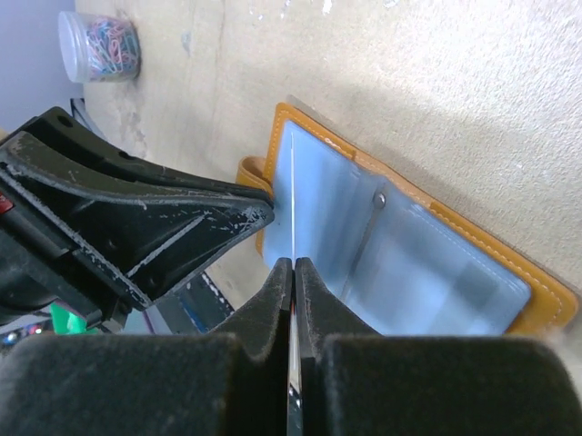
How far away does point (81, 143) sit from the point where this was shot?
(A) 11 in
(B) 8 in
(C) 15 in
B

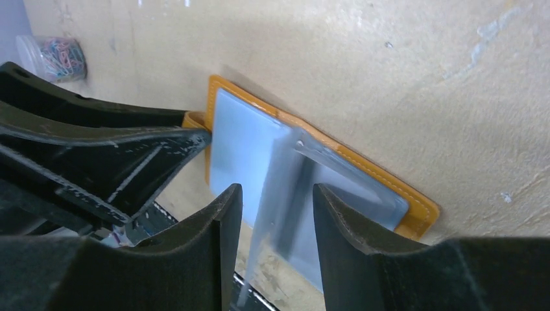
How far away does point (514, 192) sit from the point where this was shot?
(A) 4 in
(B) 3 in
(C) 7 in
A

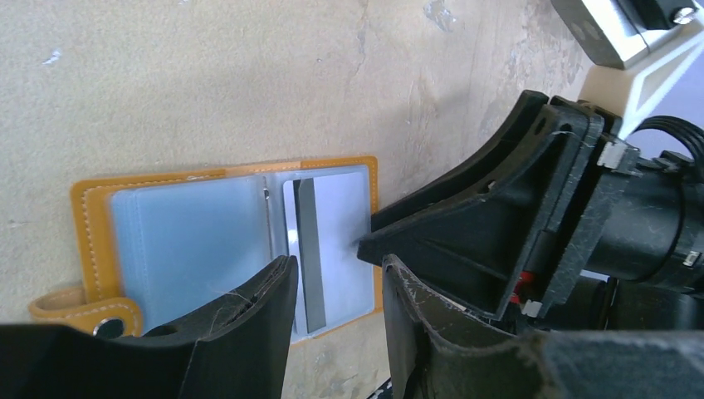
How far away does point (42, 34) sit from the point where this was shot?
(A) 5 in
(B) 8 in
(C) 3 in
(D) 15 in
A

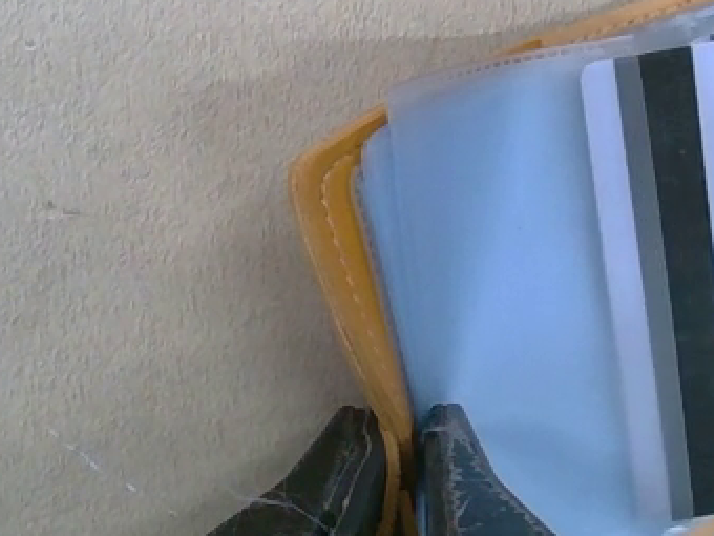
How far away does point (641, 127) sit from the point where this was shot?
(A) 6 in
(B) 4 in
A

